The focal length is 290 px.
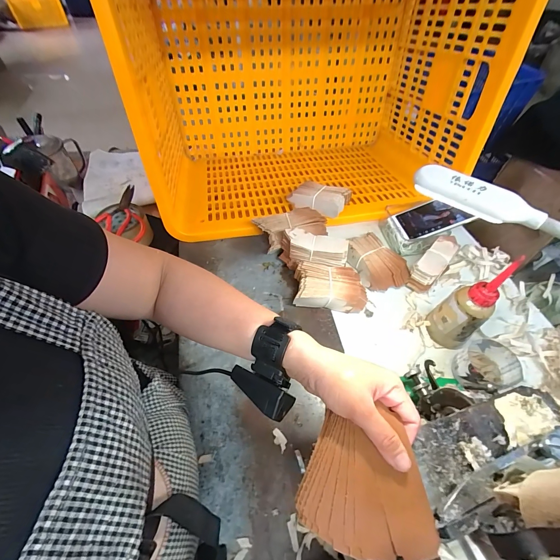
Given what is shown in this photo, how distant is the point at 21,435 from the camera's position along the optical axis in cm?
15.0

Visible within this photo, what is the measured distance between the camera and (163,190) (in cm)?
51.2

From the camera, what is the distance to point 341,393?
250 mm

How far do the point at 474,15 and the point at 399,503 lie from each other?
73.7 cm

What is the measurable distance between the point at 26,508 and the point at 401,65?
975mm

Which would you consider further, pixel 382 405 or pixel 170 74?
pixel 170 74

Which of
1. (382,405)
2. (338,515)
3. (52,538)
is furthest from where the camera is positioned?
(382,405)

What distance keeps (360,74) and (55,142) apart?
768 mm

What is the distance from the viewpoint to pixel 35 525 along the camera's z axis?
0.139 meters

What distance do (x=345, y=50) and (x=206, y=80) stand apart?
350 mm

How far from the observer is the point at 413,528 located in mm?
223

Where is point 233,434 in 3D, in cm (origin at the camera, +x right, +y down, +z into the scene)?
(-6.2, 20.7, 39.3)

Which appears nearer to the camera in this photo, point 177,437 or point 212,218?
point 177,437

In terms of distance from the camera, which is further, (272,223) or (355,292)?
(272,223)

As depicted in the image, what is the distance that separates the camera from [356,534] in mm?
216

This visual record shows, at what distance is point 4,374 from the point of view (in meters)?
0.156

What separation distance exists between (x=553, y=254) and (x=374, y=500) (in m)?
1.674

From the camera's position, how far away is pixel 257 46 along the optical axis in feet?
2.289

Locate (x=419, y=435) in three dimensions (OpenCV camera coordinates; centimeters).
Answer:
(12.8, 14.2, 26.8)

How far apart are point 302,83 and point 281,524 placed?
2.948 ft

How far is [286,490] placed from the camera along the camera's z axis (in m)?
0.356

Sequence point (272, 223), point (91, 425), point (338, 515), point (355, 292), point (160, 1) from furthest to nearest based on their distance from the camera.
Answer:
point (160, 1)
point (272, 223)
point (355, 292)
point (338, 515)
point (91, 425)

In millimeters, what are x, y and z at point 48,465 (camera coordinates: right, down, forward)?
(-119, 95, 151)
